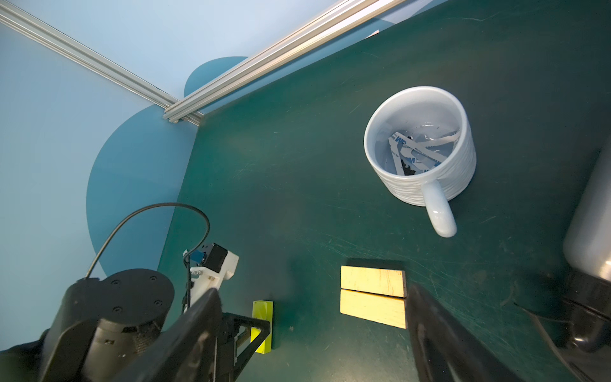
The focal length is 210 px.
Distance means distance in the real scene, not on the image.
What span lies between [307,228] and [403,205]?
148 mm

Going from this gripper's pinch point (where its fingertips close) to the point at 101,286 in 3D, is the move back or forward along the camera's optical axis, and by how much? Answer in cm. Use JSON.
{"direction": "forward", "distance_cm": 7.6}

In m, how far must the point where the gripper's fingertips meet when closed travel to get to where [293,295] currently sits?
0.26

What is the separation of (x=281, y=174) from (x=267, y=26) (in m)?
0.28

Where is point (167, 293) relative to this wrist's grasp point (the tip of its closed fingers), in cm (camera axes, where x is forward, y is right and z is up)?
(9.5, -12.3, -4.7)

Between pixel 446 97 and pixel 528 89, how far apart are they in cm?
11.7

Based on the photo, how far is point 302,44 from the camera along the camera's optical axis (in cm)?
38.3

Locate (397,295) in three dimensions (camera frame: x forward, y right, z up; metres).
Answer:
(0.232, 0.098, -0.122)

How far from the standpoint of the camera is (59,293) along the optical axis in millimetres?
480

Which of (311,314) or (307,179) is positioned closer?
(311,314)

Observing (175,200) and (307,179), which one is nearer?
(307,179)

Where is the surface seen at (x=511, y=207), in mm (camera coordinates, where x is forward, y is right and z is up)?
(210, 200, -30)

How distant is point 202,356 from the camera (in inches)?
3.20

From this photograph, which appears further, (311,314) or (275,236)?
(275,236)

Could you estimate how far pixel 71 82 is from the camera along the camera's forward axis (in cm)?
52.1

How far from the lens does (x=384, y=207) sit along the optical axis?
282mm

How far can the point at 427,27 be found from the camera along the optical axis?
1.064 ft

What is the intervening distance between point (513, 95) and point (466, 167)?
114 millimetres

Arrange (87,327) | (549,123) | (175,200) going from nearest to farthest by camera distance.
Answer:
(87,327) < (549,123) < (175,200)

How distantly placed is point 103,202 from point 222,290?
1.347 ft

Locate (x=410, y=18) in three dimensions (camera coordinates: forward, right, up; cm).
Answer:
(34.7, 16.8, 23.7)

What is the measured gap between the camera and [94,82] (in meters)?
0.56

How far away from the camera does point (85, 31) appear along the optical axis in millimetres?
491

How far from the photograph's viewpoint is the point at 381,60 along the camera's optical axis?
357 millimetres

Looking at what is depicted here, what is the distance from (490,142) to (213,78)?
605mm

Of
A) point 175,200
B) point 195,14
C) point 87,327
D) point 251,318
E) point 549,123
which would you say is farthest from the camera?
point 175,200

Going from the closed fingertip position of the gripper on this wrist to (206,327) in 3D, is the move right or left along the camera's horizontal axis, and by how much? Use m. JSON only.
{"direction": "left", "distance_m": 0.038}
